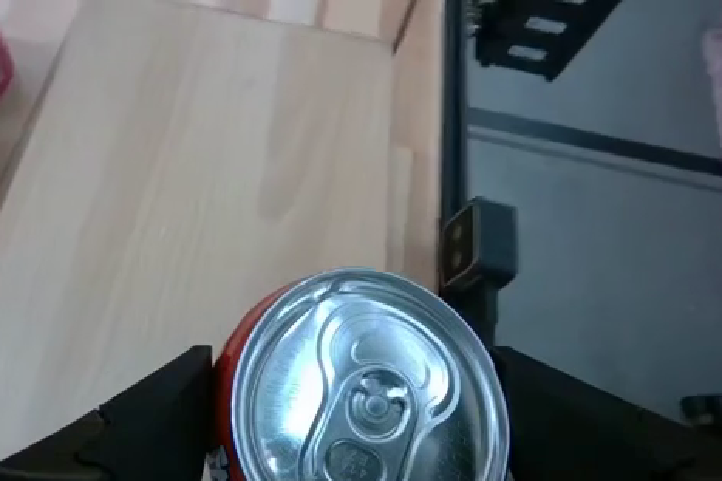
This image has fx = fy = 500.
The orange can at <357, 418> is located 0.6 in from the end effector's fingertips.
